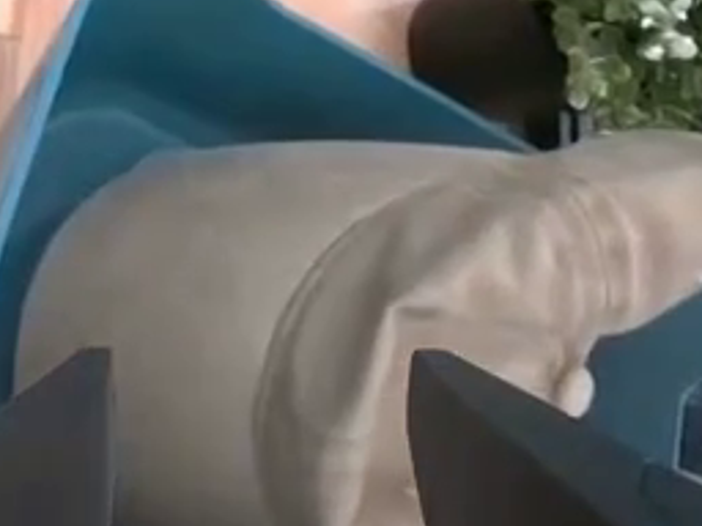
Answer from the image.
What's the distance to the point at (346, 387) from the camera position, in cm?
Depth: 19.9 cm.

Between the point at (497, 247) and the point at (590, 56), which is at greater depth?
the point at (590, 56)

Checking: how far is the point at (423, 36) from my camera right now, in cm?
Estimated at 39.6 cm.

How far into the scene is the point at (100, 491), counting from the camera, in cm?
I'd say 8.9 cm.

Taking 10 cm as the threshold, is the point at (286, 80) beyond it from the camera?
Yes

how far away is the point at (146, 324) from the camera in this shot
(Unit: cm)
Approximately 22.2 cm.

